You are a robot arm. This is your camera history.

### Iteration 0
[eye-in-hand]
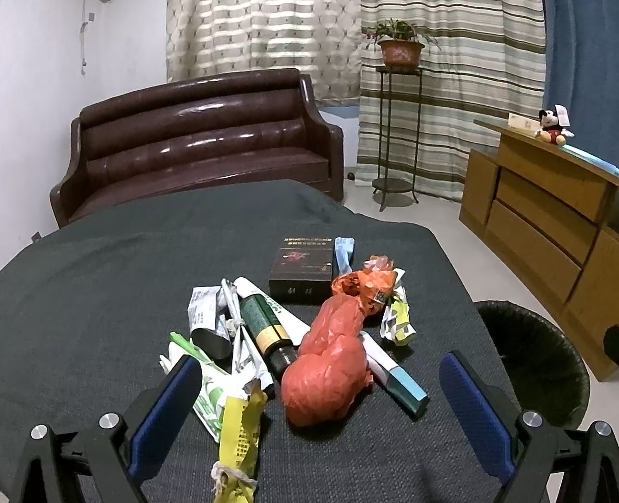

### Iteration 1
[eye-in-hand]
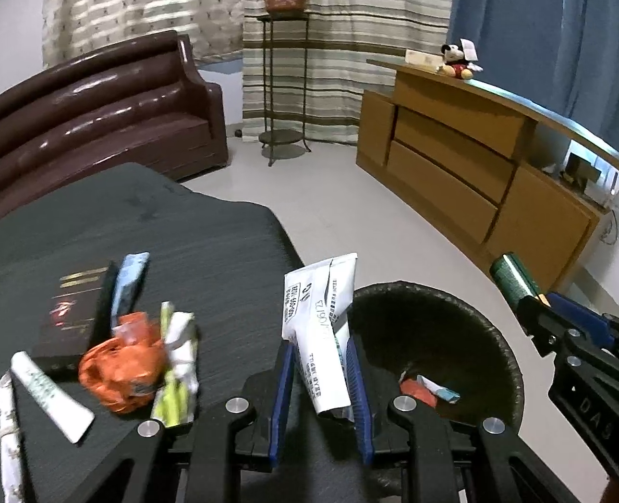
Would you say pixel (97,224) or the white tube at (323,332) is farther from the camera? Pixel (97,224).
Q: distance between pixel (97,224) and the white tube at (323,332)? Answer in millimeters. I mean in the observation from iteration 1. About 315 millimeters.
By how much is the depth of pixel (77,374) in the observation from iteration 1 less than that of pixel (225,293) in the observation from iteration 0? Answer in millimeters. 120 millimeters.
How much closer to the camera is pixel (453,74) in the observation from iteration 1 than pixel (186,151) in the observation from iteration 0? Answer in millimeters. 895 millimeters.
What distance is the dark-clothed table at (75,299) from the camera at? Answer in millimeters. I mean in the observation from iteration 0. About 271 millimeters.
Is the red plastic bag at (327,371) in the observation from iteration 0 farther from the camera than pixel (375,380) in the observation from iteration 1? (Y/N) Y.
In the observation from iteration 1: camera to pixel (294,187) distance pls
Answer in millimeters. About 1516 millimeters.
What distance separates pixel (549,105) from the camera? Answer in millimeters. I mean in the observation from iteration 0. About 1114 millimeters.
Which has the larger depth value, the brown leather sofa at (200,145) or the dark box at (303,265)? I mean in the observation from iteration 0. The brown leather sofa.
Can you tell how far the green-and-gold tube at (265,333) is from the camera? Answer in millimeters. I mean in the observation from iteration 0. About 204 millimeters.
